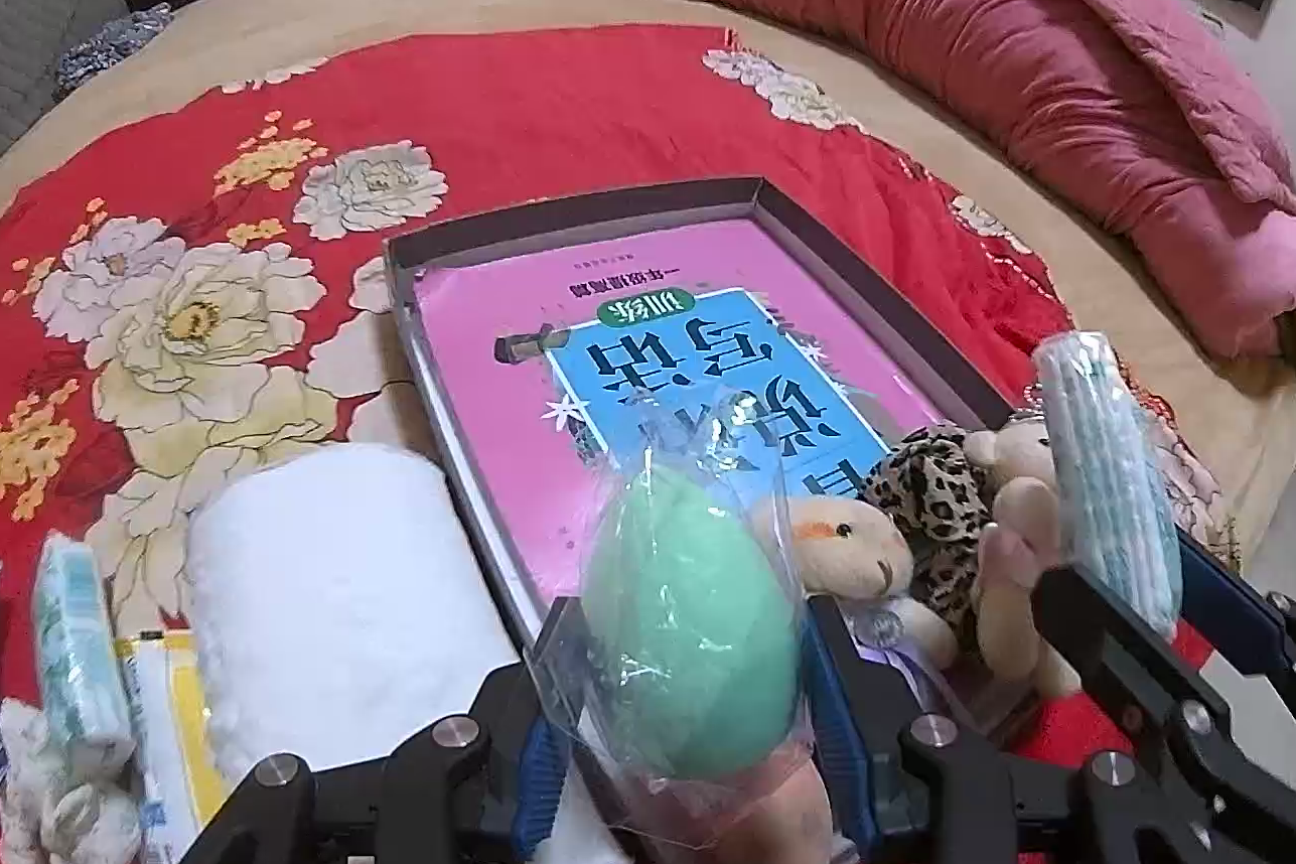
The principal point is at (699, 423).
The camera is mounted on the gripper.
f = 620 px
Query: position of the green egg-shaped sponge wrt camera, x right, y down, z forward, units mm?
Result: (-2, 24, 98)
